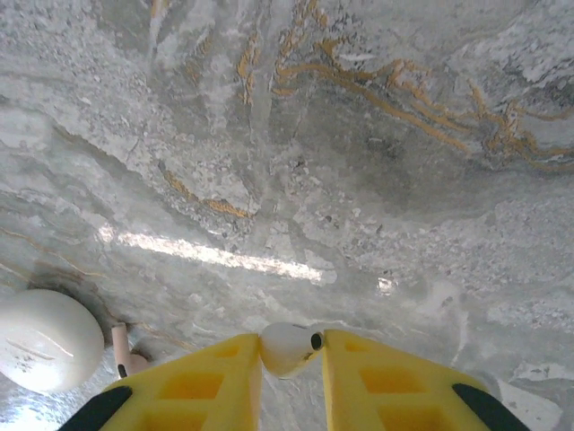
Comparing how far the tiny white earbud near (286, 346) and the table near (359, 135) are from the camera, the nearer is the tiny white earbud.
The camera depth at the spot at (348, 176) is 4.8 inches.
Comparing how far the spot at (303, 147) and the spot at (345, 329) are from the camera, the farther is the spot at (345, 329).
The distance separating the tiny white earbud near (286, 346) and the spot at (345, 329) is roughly 2.4 inches.
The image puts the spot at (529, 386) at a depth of 5.7 inches.
